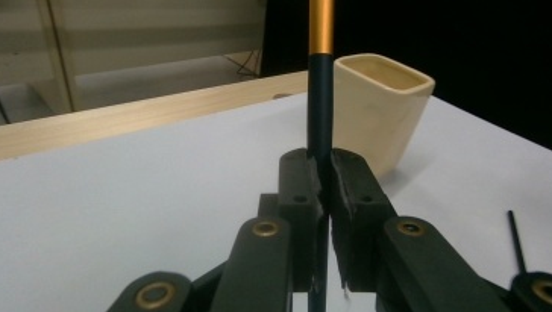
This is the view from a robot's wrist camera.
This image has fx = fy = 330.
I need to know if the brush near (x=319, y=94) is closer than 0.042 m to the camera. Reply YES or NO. NO
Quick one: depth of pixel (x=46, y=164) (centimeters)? About 29.3 cm
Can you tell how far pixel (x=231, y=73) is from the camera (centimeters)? About 205.4 cm
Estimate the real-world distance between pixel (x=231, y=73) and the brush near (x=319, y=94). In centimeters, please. About 204.9 cm
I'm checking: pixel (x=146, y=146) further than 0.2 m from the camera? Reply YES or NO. YES
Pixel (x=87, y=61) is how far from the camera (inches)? About 52.3 in
